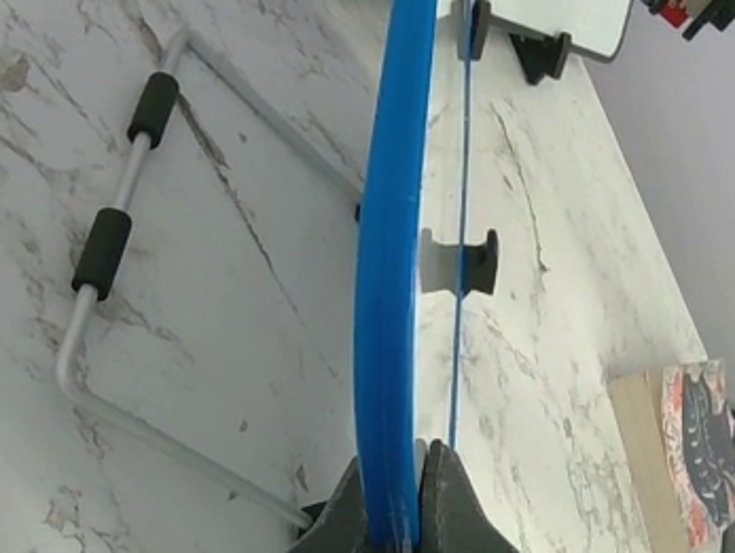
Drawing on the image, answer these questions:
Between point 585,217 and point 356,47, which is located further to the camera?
point 585,217

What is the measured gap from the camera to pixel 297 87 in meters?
0.359

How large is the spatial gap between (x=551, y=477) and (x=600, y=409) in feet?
0.332

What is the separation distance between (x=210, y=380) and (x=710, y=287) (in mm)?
683

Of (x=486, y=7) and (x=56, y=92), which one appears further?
(x=486, y=7)

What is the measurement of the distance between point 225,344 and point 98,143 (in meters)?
0.073

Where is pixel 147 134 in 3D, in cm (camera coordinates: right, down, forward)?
(-7.0, -4.5, 27.6)

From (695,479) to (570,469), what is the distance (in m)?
0.161

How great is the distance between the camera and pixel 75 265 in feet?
0.779

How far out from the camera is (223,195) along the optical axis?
29.8 centimetres

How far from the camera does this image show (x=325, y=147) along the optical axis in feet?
1.186

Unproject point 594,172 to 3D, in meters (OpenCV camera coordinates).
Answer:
(0.182, -0.082, 0.667)

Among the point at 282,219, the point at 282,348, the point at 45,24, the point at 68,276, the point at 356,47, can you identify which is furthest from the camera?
the point at 356,47

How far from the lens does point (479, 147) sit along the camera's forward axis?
495 millimetres

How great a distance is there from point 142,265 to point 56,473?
0.234 ft

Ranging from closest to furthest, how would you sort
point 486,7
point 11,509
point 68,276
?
point 11,509 < point 68,276 < point 486,7

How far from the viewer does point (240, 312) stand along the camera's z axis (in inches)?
11.22

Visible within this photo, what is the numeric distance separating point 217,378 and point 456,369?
151 mm

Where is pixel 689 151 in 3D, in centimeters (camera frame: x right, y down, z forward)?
(30.1, -11.6, 77.4)

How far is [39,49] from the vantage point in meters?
0.254

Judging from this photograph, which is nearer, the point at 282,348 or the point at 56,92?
the point at 56,92

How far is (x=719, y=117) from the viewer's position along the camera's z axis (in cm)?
75.4

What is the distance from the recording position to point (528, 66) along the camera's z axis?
597mm
